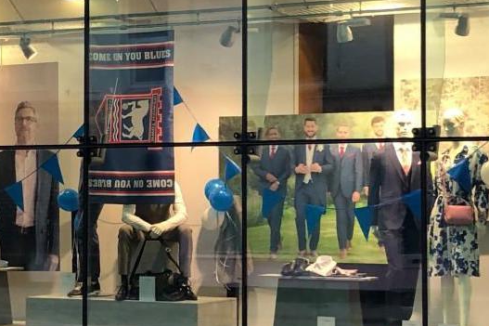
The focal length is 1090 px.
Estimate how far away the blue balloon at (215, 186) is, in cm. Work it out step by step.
Edges: (204, 194), (224, 182)
Physical span ≈ 21.0 cm
Span in the image = √((224 - 204)² + (194 - 182)²) = 23 px
Depth = focal length · physical span / span in the image = 1090 · 21.0 / 23 = 995.2 cm
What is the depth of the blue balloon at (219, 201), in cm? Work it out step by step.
Edges: (208, 199), (233, 199)
Physical span ≈ 22.0 cm
Span in the image = 233 - 208 = 25 px
Depth = focal length · physical span / span in the image = 1090 · 22.0 / 25 = 959.2 cm
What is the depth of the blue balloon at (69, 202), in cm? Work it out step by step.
Edges: (68, 188), (68, 212)
Physical span ≈ 22.1 cm
Span in the image = 212 - 188 = 24 px
Depth = focal length · physical span / span in the image = 1090 · 22.1 / 24 = 1003.7 cm
